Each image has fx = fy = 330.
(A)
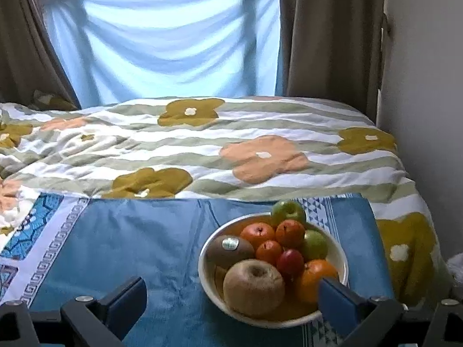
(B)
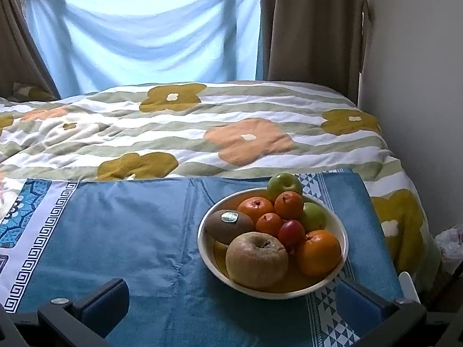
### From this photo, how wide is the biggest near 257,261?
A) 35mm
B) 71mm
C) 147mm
B

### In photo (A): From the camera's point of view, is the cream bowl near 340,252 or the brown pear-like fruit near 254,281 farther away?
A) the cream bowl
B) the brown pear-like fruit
A

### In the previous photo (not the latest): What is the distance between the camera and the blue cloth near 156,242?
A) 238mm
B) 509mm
B

